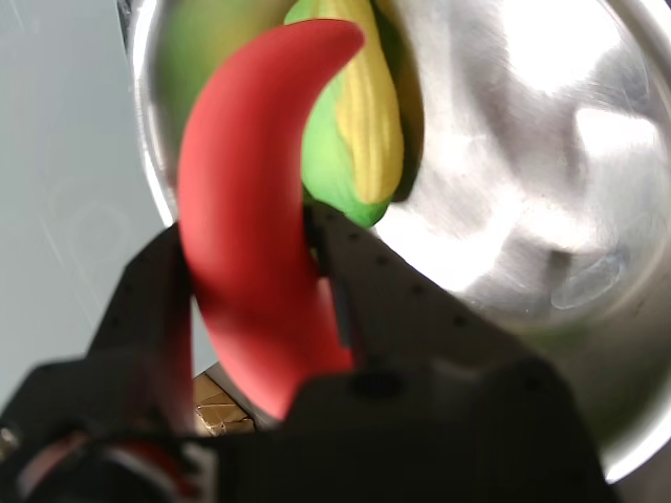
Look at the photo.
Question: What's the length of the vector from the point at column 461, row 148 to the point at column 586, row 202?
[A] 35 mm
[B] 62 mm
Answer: B

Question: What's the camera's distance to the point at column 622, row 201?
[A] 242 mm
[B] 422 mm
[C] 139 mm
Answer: C

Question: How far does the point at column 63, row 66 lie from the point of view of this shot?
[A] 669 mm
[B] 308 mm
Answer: B

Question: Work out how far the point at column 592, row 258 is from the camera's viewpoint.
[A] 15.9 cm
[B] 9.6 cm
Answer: A

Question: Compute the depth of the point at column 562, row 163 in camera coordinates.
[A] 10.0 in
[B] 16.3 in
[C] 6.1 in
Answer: C

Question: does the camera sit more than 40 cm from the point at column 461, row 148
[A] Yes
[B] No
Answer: B

